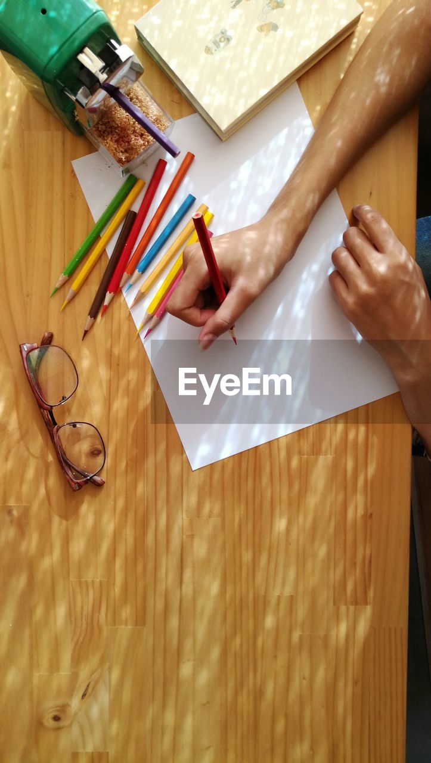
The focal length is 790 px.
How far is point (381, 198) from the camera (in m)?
0.710
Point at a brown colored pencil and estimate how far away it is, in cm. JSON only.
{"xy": [109, 270], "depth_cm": 71.5}
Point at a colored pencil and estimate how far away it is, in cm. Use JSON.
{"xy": [135, 232], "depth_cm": 72.0}
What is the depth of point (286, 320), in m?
0.713
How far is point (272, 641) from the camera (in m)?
0.698
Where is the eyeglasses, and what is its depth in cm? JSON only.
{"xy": [55, 393], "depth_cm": 71.3}
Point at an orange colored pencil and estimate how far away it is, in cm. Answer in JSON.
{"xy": [158, 217], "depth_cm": 72.0}
